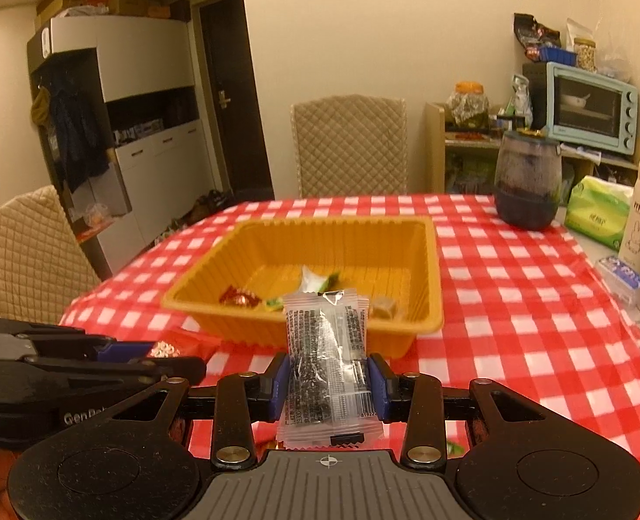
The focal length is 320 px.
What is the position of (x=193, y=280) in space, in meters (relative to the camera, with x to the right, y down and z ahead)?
(-0.144, 0.022, 0.352)

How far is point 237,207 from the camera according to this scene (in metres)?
0.727

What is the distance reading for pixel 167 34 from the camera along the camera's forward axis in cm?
219.4

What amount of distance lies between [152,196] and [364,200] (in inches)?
88.86

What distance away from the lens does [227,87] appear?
9.438 feet

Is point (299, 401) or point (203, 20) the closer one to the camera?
point (299, 401)

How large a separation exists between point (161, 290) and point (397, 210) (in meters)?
0.440

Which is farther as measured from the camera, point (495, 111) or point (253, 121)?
point (253, 121)

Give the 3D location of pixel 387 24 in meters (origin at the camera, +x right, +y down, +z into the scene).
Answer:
(0.273, -1.005, 1.098)

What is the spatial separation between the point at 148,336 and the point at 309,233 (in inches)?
10.12

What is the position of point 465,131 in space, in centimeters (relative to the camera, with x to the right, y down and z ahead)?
(54.0, -49.0, 107.5)

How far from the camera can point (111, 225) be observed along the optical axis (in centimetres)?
194.7

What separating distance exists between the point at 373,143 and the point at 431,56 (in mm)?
501

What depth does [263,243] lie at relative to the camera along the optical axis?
0.473 meters

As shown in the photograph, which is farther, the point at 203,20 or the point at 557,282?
the point at 203,20

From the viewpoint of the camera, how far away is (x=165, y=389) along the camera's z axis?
0.265ft

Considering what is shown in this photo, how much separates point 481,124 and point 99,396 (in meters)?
1.312

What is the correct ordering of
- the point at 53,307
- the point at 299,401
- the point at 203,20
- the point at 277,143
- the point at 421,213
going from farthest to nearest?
the point at 203,20 → the point at 277,143 → the point at 53,307 → the point at 421,213 → the point at 299,401

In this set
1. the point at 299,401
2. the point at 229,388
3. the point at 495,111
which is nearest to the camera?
the point at 229,388

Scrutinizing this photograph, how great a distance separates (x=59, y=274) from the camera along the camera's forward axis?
2.598 feet

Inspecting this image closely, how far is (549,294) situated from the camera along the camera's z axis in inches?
13.14

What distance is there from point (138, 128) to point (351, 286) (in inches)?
107.08

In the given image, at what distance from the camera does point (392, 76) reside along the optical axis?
120.5cm
